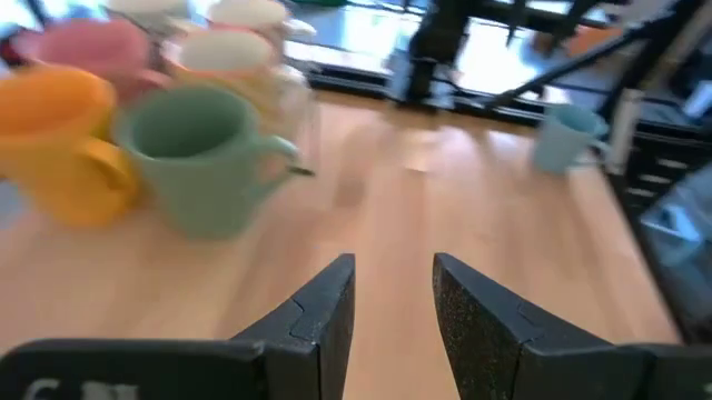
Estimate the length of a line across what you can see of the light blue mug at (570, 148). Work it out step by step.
Physical size ≈ 11.1 cm
Edge pixels: (565, 171), (580, 107)
Size in the image = √((580 - 565)² + (171 - 107)²) = 66 px
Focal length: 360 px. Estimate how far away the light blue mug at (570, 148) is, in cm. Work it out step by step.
Depth = focal length × physical size / size in the image = 360 × 11.1 / 66 = 60.5 cm
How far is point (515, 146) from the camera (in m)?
0.685
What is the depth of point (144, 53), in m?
0.304
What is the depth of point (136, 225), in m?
0.310
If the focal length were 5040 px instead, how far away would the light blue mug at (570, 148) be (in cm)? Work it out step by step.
Depth = focal length × physical size / size in the image = 5040 × 11.1 / 66 = 847.6 cm
